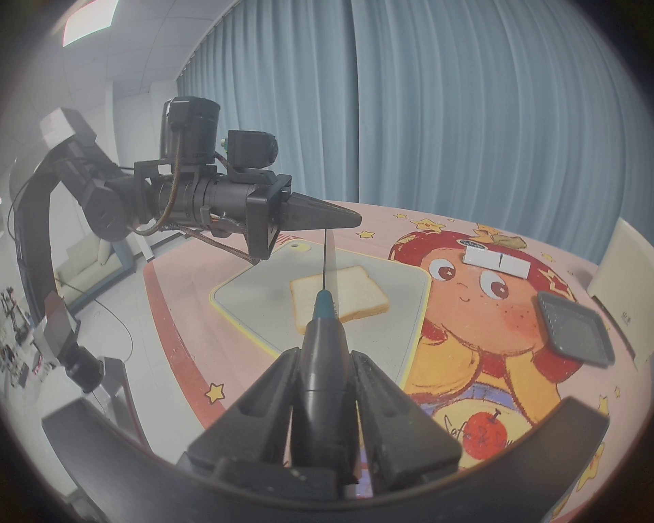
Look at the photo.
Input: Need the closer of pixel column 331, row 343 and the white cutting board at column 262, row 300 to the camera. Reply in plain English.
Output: The nearer one is pixel column 331, row 343.
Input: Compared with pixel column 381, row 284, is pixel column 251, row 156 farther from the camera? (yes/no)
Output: no
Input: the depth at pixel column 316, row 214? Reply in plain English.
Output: Roughly 155 mm.
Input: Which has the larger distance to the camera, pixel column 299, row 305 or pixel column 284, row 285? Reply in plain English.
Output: Pixel column 284, row 285, I'd say.
